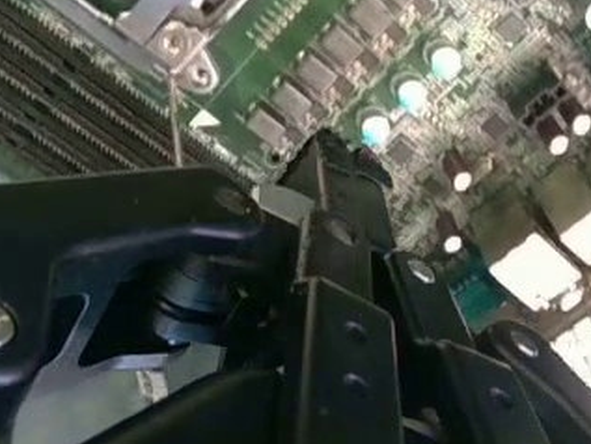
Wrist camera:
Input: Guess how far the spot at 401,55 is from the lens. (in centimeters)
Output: approx. 20.2cm
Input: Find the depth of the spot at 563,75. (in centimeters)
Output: approx. 20.6cm
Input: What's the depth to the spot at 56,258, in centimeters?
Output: approx. 8.3cm
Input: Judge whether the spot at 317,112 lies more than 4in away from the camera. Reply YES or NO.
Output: YES
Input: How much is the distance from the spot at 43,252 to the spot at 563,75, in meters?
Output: approx. 0.167m
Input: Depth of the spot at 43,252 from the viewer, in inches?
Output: approx. 3.2in
